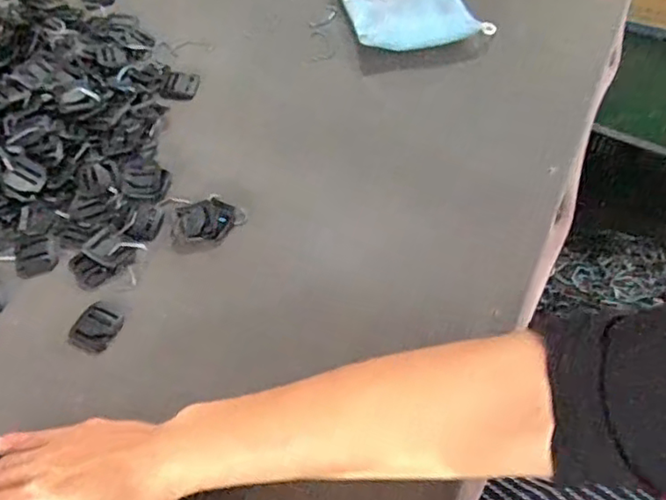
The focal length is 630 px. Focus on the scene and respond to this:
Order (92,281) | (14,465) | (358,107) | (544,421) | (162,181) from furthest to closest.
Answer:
(358,107)
(162,181)
(92,281)
(14,465)
(544,421)

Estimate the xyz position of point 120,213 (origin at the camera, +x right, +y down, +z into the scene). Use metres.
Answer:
(-0.172, -0.030, 0.510)

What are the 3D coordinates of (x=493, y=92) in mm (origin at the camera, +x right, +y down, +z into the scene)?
(155, -152, 610)

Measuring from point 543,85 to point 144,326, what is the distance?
431 mm

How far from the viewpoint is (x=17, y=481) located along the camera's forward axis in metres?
0.363

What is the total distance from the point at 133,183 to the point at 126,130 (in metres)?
0.050

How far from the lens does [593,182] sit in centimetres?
76.9

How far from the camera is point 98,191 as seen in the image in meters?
0.520

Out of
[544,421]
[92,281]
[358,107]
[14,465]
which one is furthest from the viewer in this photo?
[358,107]

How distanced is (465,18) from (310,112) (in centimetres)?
17.4

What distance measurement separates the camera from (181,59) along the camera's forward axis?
0.616 metres

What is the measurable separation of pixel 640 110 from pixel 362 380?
1.386m

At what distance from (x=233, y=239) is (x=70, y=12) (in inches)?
13.30

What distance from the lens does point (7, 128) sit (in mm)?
525

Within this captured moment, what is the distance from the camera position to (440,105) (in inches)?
23.74

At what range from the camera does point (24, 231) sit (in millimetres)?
500

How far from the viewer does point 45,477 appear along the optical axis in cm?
35.6

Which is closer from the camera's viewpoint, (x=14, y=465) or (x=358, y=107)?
(x=14, y=465)

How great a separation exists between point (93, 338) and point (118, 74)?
27.3cm

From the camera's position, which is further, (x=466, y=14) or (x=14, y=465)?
(x=466, y=14)

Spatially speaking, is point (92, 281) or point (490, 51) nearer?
point (92, 281)

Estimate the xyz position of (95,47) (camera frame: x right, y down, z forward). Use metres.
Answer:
(-0.228, -0.195, 0.606)

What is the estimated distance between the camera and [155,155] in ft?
1.793
